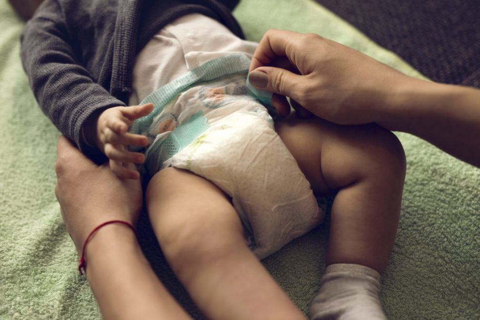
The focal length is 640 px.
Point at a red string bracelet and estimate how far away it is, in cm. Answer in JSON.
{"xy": [82, 259], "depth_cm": 58.4}
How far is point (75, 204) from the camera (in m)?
0.611
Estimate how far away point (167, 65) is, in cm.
67.4
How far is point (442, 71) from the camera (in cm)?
84.8
